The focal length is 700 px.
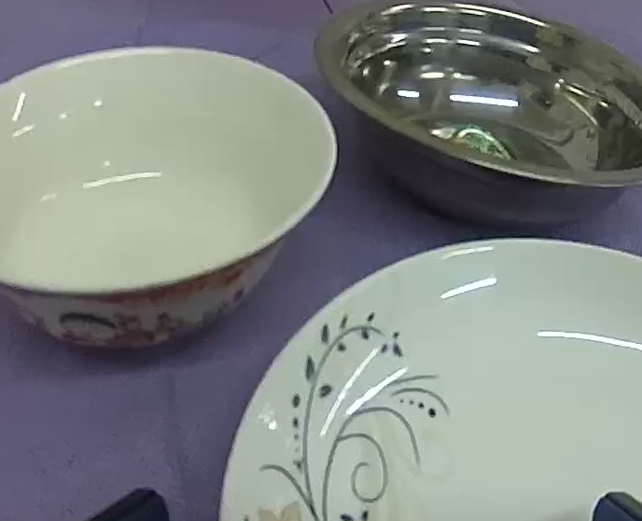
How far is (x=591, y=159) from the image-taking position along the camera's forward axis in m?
0.256

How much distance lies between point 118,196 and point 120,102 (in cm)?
3.0

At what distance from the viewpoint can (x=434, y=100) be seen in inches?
10.80

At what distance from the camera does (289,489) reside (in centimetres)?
14.1

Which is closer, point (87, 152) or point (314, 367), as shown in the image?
point (314, 367)

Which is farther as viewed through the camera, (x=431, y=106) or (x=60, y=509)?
(x=431, y=106)

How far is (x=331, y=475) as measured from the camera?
151 millimetres

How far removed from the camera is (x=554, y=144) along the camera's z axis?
0.268 m

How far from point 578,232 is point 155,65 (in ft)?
0.534

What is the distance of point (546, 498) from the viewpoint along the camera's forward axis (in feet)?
0.532

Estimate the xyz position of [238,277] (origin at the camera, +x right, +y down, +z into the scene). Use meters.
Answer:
(-0.019, 0.004, 0.159)

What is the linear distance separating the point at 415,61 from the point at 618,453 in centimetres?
17.5

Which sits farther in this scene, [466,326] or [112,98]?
[112,98]

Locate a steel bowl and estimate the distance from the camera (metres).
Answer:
(500, 122), 0.275 metres

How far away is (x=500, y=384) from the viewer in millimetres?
180

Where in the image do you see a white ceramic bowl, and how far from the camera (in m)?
(127, 185), 0.220 m

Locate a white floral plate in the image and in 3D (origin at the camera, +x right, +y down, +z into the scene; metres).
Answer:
(566, 449), at (0.065, 0.050, 0.171)

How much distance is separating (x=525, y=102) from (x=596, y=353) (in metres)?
0.130

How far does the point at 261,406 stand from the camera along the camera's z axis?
143 millimetres

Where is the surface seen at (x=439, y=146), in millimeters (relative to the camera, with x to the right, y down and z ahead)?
(34, -34, 200)
